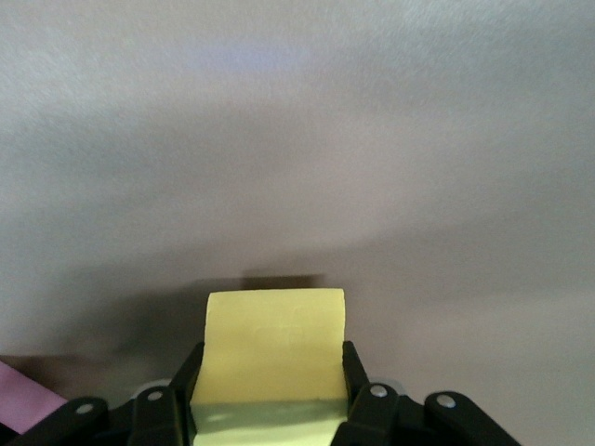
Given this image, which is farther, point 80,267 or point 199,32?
point 80,267

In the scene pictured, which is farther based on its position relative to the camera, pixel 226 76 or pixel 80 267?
pixel 80 267

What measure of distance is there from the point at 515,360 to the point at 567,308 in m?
0.044

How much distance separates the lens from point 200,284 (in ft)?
0.631

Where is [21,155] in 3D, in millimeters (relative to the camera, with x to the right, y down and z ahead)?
(-128, -32, 164)

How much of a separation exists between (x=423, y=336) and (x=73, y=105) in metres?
0.216

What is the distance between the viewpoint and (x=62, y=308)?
19.7cm

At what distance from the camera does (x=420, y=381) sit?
8.87 inches

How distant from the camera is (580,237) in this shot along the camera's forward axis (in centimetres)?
18.8

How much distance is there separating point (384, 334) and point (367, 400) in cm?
10.5

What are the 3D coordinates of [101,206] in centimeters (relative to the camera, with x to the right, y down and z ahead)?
(-9.7, -0.9, 17.4)

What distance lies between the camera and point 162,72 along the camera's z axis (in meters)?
0.152

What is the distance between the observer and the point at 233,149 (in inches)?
6.53

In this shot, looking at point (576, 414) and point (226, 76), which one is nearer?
point (226, 76)

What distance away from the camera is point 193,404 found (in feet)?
0.405

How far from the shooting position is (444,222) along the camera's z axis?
18.3 cm

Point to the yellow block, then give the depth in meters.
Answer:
(273, 358), 0.136 meters

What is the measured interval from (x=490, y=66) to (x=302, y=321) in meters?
0.136
